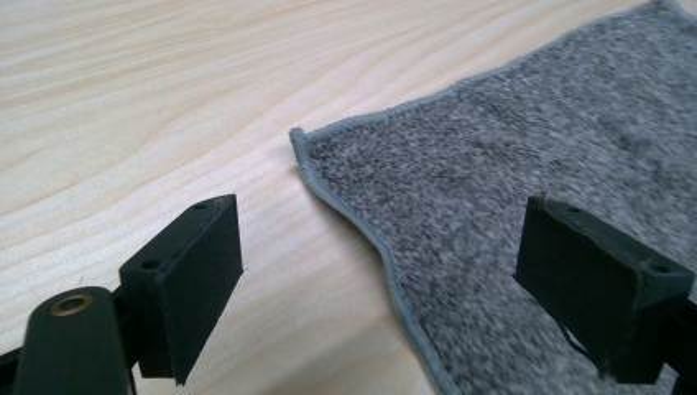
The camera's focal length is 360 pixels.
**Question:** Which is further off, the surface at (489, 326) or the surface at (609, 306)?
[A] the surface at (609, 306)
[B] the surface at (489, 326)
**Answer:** B

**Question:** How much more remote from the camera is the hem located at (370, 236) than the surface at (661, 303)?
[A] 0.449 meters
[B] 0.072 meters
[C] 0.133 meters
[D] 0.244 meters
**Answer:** B

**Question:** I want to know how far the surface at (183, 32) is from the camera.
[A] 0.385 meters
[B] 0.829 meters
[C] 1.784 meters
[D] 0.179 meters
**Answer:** D

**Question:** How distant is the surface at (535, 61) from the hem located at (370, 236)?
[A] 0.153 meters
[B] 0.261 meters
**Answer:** A

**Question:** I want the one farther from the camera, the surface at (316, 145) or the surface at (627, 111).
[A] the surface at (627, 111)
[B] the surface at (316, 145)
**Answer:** A

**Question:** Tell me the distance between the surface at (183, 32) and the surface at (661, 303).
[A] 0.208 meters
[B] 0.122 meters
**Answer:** A

